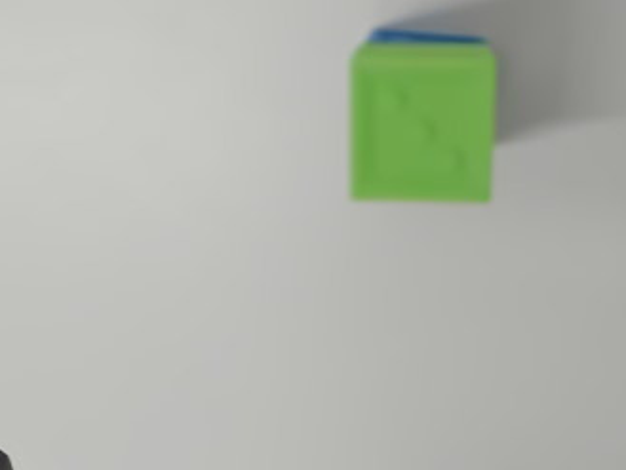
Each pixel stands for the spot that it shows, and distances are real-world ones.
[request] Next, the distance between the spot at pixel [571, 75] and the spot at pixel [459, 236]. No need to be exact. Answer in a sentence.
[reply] A straight line from the spot at pixel [571, 75] to the spot at pixel [459, 236] would be 10 centimeters long.
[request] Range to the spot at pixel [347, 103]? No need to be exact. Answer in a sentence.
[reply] In camera coordinates, the spot at pixel [347, 103] has a depth of 46 centimeters.
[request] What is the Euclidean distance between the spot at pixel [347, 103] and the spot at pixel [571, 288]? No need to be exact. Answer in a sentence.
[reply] The vector from the spot at pixel [347, 103] to the spot at pixel [571, 288] has a length of 14 centimeters.
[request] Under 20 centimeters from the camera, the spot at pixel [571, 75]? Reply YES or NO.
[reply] NO
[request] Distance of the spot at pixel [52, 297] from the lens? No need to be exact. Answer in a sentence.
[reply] The estimated depth of the spot at pixel [52, 297] from the camera is 51 centimeters.
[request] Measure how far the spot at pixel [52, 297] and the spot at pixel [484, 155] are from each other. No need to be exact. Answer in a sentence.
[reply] The spot at pixel [52, 297] and the spot at pixel [484, 155] are 25 centimeters apart.
